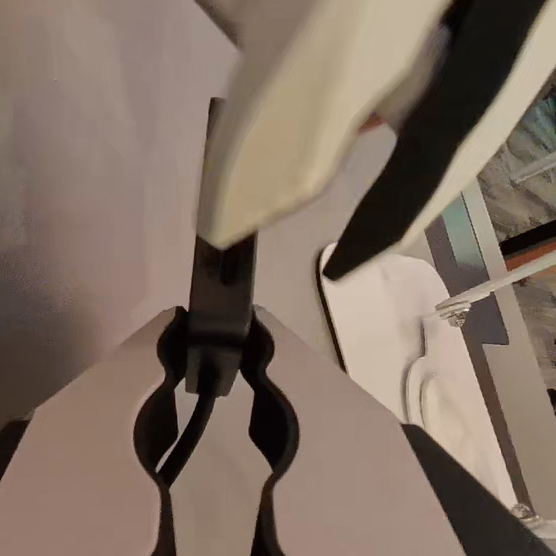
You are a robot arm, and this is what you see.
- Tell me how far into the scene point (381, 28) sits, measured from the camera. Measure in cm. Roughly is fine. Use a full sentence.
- Relative to the camera, point (381, 28) sits at a depth of 9 centimeters.
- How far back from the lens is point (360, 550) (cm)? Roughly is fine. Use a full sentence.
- Point (360, 550) is at a depth of 7 centimeters.
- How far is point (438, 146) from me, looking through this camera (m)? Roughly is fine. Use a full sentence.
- Point (438, 146) lies at roughly 0.14 meters from the camera.
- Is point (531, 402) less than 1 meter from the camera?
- Yep.
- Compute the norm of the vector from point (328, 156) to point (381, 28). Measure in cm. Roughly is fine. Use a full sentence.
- A string stretched from point (328, 156) to point (381, 28) would measure 2 centimeters.
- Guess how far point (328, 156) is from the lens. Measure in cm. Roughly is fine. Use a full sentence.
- Point (328, 156) has a depth from the camera of 10 centimeters.
